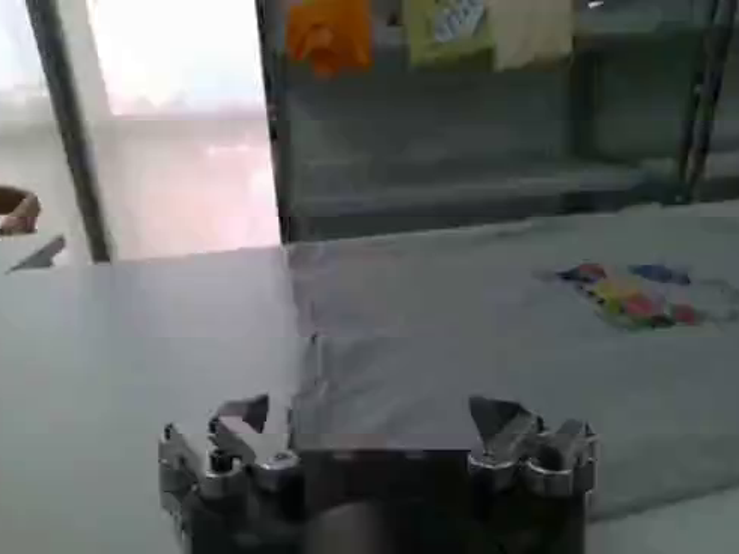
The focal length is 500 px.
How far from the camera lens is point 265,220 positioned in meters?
1.742

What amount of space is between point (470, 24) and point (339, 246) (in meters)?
0.728

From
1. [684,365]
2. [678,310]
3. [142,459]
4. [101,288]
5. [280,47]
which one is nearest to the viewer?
[142,459]

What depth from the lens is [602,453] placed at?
10.93 inches

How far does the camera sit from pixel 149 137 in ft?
5.317

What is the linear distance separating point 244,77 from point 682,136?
4.019ft

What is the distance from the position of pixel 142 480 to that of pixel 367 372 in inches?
6.40

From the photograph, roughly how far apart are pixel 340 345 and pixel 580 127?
4.700 feet

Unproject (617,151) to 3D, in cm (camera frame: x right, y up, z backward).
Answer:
(68.1, 34.6, -140.7)

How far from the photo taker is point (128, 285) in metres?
0.557

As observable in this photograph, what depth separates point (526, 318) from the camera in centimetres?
43.7

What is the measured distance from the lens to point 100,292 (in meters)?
0.542

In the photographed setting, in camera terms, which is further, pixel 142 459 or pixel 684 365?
pixel 684 365

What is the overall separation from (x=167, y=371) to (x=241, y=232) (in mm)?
1421

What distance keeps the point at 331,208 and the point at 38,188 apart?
1.161m

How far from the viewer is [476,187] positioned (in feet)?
4.050

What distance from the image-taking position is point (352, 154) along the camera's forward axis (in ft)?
5.005

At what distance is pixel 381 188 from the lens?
125.3 centimetres

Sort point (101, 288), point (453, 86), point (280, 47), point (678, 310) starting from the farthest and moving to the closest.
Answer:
point (453, 86), point (280, 47), point (101, 288), point (678, 310)

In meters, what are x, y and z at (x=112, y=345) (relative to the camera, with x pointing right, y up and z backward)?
(-0.228, -0.060, -0.424)

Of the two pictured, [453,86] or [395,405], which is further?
[453,86]

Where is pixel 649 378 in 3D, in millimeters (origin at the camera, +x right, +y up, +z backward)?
(189, -69, -345)

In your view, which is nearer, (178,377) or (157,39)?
(178,377)
